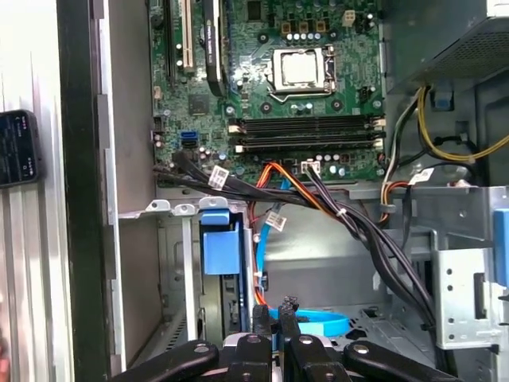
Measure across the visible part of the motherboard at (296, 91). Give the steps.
Actual size ~ 24.4 cm
Opposite edges: (153, 91), (382, 91)
Size in pixels = 382 - 153 = 229 px
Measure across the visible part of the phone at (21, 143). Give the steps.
Actual size ~ 7.9 cm
Opposite edges: (21, 110), (21, 184)
Size in pixels = 184 - 110 = 74 px
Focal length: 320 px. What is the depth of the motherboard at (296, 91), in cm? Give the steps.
Distance from the camera = focal length * actual size / size in pixels = 320 * 24.4 / 229 = 34.1 cm
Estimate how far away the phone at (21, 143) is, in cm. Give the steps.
Distance from the camera = focal length * actual size / size in pixels = 320 * 7.9 / 74 = 34.2 cm
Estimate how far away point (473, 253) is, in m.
0.189
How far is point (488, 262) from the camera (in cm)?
18.9
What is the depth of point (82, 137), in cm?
17.5
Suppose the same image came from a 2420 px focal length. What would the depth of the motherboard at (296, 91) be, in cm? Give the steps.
Distance from the camera = focal length * actual size / size in pixels = 2420 * 24.4 / 229 = 257.9 cm
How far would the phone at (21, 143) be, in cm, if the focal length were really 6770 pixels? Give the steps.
Distance from the camera = focal length * actual size / size in pixels = 6770 * 7.9 / 74 = 722.7 cm
